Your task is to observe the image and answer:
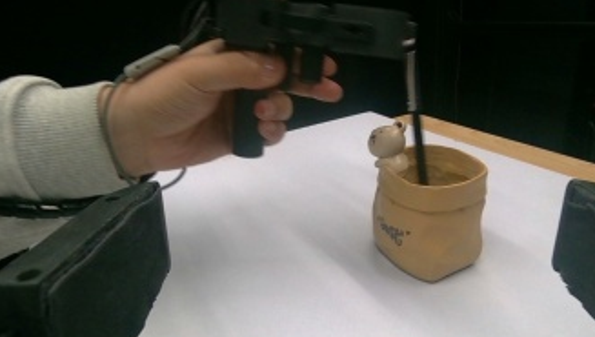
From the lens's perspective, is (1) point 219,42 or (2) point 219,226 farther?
(2) point 219,226

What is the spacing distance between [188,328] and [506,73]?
148.3 cm

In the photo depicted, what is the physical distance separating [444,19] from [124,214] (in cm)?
154.1

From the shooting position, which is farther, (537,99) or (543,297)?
(537,99)

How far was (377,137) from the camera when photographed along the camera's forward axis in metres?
0.279

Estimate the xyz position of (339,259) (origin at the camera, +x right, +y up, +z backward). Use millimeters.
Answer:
(34, -72, -313)

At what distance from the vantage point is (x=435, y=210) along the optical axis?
0.252m

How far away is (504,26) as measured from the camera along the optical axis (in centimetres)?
121.5

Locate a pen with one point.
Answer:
(421, 150)

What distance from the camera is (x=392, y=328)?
24.2 cm

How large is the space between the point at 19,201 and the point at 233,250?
153mm

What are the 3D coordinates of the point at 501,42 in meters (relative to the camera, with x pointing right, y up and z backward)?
(0.726, 0.448, -1.357)

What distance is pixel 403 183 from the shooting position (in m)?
0.259

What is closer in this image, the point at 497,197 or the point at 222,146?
the point at 222,146

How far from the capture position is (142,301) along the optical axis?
0.075 metres

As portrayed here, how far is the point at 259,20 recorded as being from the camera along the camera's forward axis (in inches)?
8.82

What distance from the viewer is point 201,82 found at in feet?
0.806

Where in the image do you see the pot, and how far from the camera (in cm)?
[430, 214], 25.4 cm

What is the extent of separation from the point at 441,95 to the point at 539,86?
1.128 feet
